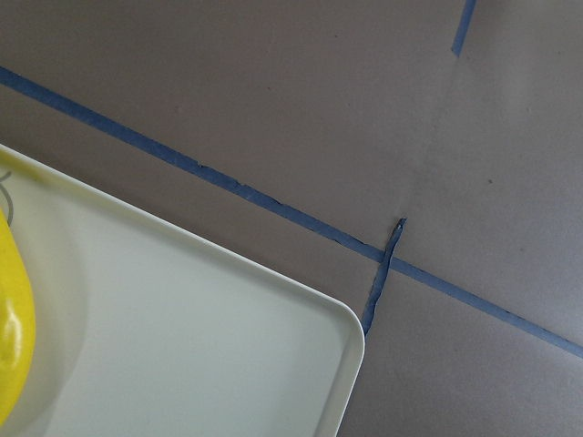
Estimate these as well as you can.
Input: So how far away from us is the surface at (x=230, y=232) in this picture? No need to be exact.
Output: 304 mm
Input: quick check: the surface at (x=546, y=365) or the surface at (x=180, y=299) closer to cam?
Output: the surface at (x=180, y=299)
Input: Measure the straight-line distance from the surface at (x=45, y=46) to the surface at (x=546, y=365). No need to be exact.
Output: 488 mm
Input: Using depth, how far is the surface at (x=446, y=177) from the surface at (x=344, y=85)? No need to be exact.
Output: 123 mm
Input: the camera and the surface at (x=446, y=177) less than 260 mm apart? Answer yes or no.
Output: no
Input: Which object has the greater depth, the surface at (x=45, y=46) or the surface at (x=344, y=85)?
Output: the surface at (x=344, y=85)
